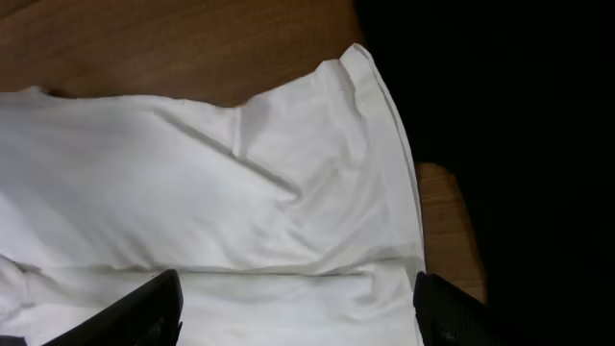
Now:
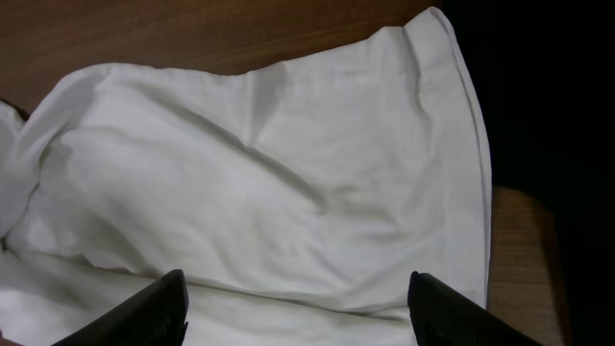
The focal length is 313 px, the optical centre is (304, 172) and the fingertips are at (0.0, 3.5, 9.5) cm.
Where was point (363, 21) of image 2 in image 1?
[312, 56]
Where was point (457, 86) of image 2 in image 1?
[379, 94]
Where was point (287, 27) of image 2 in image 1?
[259, 67]
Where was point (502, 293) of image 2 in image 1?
[434, 243]
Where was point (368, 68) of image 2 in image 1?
[318, 91]
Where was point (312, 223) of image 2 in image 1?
[291, 211]
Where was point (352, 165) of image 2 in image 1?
[316, 163]
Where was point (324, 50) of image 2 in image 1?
[285, 81]
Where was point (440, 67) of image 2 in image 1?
[366, 83]
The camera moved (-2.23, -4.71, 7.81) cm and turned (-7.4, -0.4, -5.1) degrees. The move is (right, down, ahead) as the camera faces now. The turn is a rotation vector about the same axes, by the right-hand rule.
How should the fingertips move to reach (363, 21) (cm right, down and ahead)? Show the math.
Same point in image 1: (312, 56)
Lens distortion: small
With the camera's turn undone = (312, 56) rotated by (7.4, 0.4, 5.1) degrees = (327, 9)
Disparity in x = 327 - 363 = -36 px
Pixels from centre = 327 - 304 = 23 px
Depth = (focal length · move right - pixels from centre · move ahead) / disparity = (313 · (-2.23) - 23 · 7.81) / (-36) = (-697.99 - 179.63) / (-36) = -877.62 / (-36) = 24.4 cm
Right of the camera ≈ 4.7 cm
Down from the camera ≈ -11.9 cm
Offset = (right, down, depth) - fingertips = (4.7, -11.9, 24.4) - (0.0, 3.5, 9.5) = (4.7, -15.4, 14.9) cm
If I closed now, would that point be between the fingertips? no
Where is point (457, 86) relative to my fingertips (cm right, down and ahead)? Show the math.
Same point in image 1: (379, 94)
Lens distortion: small
With the camera's turn undone = (379, 94) rotated by (7.4, 0.4, 5.1) degrees = (393, 57)
Disparity in x = 393 - 457 = -64 px
Pixels from centre = 393 - 304 = 89 px
Depth = (focal length · move right - pixels from centre · move ahead) / disparity = (313 · (-2.23) - 89 · 7.81) / (-64) = (-697.99 - 695.09) / (-64) = -1393.08 / (-64) = 21.8 cm
Right of the camera = (x - centre x) · depth / focal length = (457 - 304) · 21.8 / 313 = 10.7 cm
Down from the camera = (y - centre y) · depth / focal length = (86 - 172) · 21.8 / 313 = -6.0 cm
Offset = (right, down, depth) - fingertips = (10.7, -6.0, 21.8) - (0.0, 3.5, 9.5) = (10.7, -9.5, 12.3) cm
If I closed now, would that point be between the fingertips? no
